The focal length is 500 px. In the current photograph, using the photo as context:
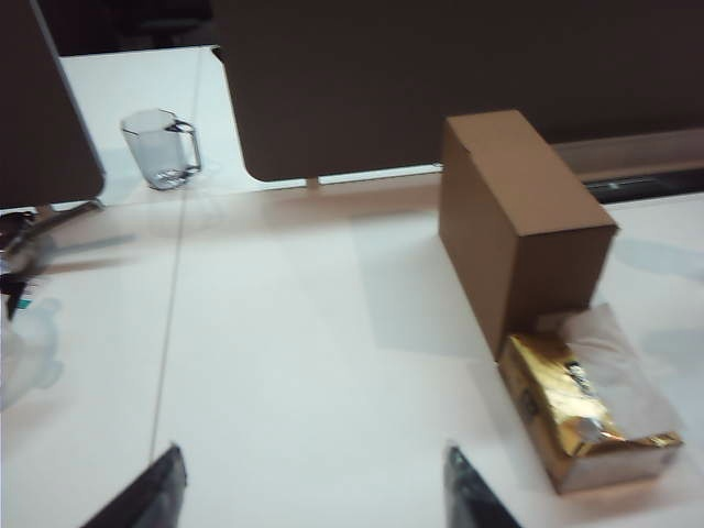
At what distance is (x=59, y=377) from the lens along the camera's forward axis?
0.536 meters

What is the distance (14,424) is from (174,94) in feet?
2.634

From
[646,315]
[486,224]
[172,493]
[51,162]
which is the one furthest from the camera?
[51,162]

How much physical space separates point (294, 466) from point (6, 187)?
0.574 m

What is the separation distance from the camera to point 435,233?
717mm

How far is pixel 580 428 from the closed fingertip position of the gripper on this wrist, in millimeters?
387

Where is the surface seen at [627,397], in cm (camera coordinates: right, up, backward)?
(23.3, -11.6, -44.1)

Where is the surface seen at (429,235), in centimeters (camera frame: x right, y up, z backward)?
(9.7, 4.2, -71.3)

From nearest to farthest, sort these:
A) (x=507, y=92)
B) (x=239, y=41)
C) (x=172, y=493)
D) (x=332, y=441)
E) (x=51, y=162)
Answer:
(x=172, y=493), (x=332, y=441), (x=239, y=41), (x=51, y=162), (x=507, y=92)

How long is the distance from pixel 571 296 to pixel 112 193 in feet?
2.286

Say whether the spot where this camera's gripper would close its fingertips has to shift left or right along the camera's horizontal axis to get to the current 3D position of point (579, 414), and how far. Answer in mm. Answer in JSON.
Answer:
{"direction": "right", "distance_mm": 194}

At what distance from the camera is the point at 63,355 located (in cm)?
55.8

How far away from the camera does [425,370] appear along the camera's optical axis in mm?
538

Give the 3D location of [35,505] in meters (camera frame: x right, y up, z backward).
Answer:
(-0.284, -0.210, -0.434)

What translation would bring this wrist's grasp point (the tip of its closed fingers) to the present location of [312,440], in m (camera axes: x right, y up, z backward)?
(-0.037, -0.129, -0.382)

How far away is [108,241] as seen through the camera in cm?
71.1

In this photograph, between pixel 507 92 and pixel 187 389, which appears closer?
pixel 187 389

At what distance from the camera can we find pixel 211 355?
1.823ft

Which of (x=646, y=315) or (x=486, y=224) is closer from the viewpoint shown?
(x=486, y=224)

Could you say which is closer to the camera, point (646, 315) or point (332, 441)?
point (332, 441)

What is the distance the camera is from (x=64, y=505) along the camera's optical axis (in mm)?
435

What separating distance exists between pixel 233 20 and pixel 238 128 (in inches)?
5.64

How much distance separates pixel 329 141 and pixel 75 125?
1.114 feet

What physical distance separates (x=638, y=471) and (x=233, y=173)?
70.1cm

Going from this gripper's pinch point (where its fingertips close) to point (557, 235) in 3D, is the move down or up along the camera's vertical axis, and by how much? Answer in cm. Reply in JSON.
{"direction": "up", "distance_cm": 6.4}

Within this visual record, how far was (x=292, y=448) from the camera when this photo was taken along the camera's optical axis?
1.547 ft

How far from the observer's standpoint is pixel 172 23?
2028mm
